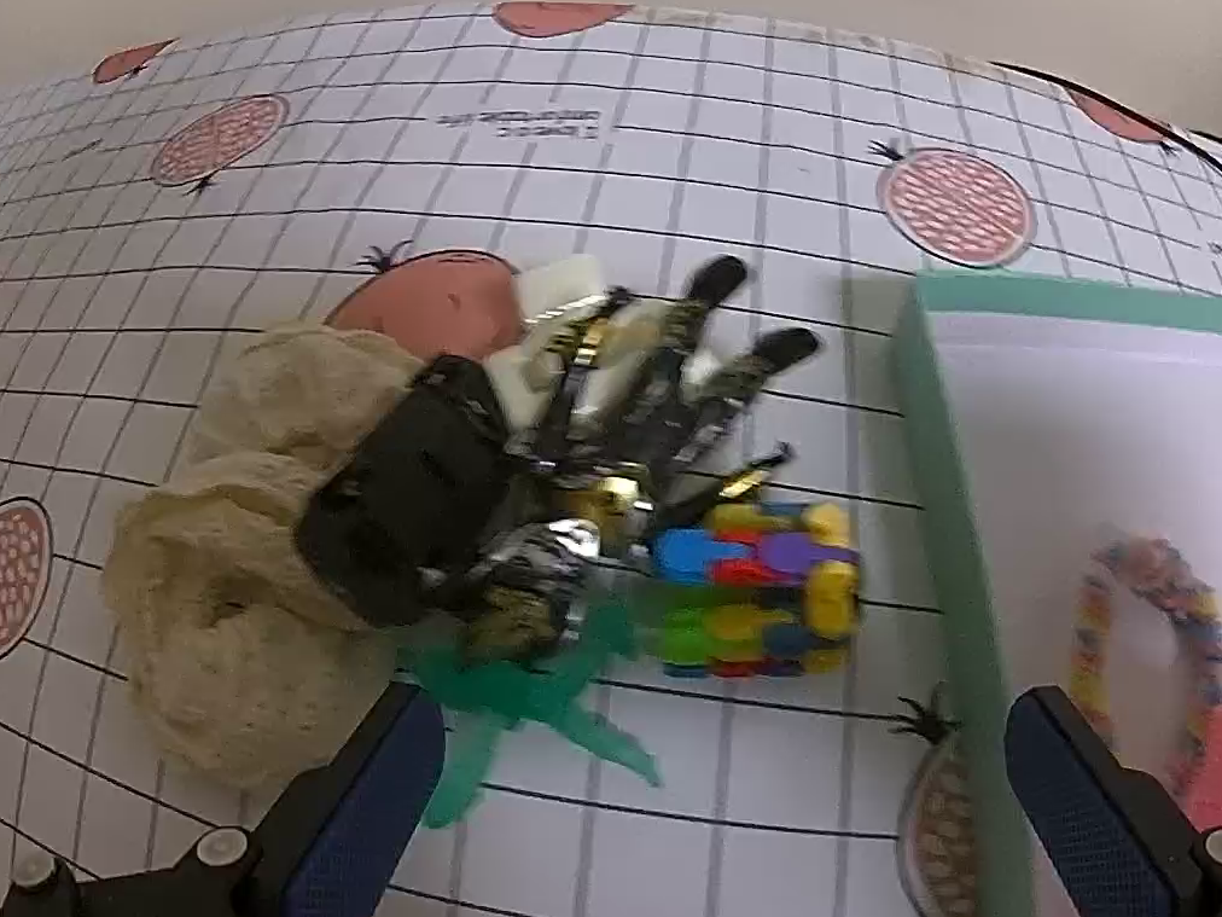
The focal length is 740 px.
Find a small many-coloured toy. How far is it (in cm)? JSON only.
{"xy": [760, 588], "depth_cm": 15.1}
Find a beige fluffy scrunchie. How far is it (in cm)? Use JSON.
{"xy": [250, 671], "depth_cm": 13.6}
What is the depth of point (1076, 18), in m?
0.338
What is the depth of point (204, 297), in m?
0.210
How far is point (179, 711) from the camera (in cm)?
13.2
